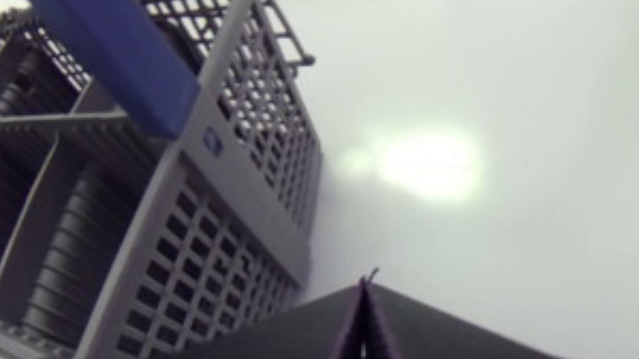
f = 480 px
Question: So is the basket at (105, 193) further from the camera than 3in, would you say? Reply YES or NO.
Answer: YES

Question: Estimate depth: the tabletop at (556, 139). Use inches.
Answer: About 8.8in

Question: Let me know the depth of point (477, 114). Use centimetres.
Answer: About 24.4cm

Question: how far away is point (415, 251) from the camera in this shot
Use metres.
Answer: About 0.215m

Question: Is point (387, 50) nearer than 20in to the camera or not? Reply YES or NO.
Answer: YES

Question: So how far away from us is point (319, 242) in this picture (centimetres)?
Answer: About 23.0cm

